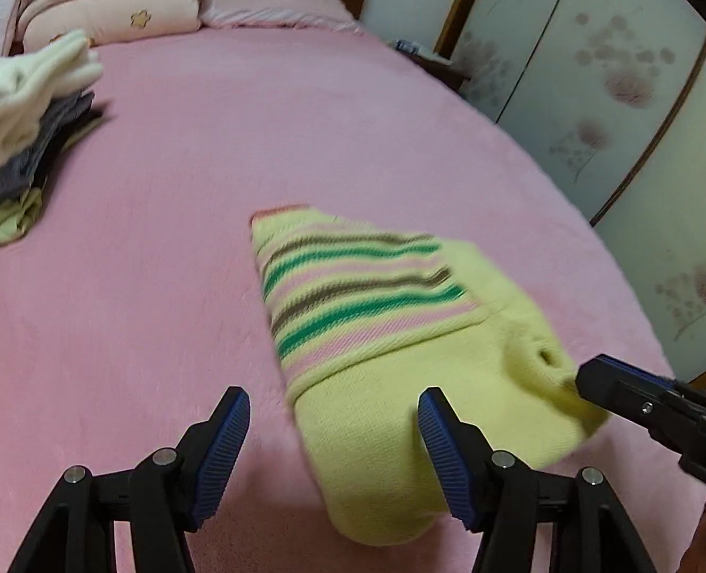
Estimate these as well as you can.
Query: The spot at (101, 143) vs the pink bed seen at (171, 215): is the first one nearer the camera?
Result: no
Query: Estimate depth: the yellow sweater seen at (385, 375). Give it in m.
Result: ~0.15 meters
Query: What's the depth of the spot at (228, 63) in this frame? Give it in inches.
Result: ~21 inches
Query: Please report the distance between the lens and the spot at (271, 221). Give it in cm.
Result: ~23 centimeters
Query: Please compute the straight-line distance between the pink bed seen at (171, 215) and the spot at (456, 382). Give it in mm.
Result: ~241 millimeters
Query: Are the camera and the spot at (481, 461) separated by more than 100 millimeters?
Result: no
